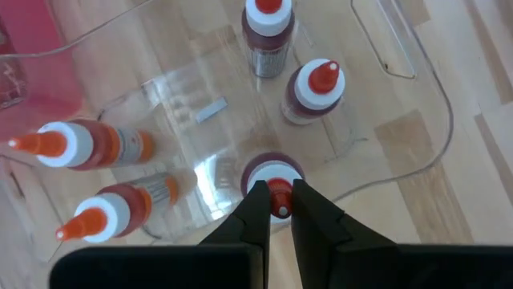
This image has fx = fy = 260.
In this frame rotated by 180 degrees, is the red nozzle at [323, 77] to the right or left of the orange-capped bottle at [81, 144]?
Left
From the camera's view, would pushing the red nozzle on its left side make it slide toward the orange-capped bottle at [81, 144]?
No
